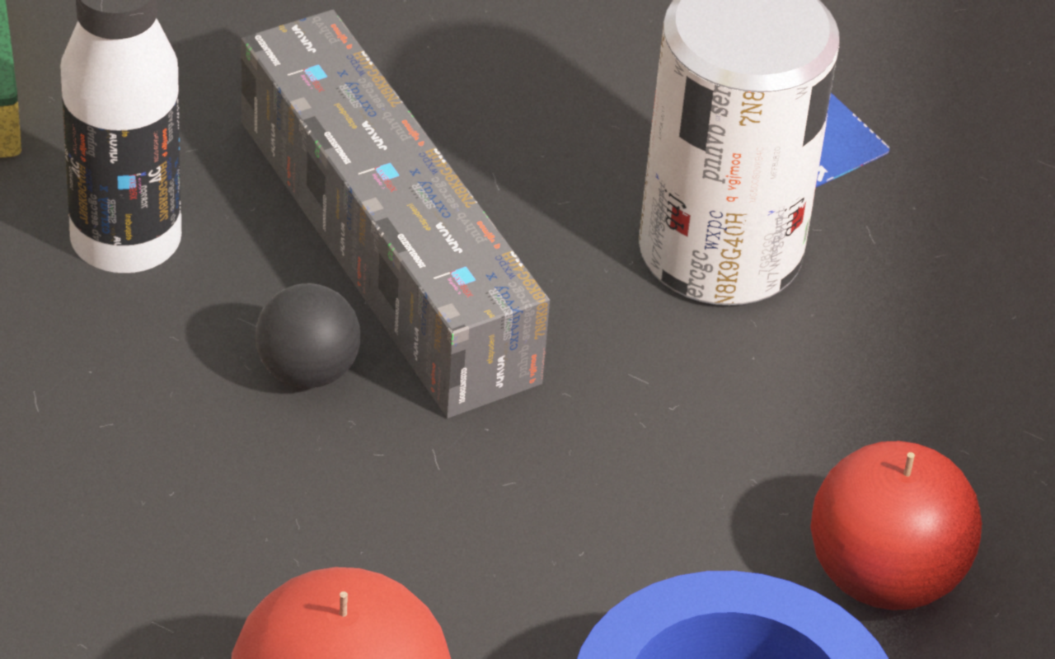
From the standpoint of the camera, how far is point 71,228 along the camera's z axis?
4.368 feet

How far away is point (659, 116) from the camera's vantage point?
4.233 feet

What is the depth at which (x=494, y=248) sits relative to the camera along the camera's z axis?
1283mm

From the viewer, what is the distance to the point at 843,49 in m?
1.446

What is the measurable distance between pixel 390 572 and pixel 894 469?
0.187m

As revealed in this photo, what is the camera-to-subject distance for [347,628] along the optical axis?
1.125 metres

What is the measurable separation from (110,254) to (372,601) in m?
0.249

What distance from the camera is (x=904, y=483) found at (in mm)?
1202

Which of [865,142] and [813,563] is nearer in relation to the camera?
[813,563]

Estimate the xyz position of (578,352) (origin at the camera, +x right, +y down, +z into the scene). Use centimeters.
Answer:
(2.0, 0.9, 131.4)

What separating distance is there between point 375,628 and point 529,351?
0.187 metres

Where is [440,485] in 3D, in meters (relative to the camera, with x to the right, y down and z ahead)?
(-0.032, 0.058, 1.263)

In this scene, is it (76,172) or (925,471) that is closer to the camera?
(925,471)

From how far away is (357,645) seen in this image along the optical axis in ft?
3.683

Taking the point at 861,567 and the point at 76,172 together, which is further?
the point at 76,172

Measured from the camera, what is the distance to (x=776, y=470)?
127.8cm

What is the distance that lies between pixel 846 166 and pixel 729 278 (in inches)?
4.02
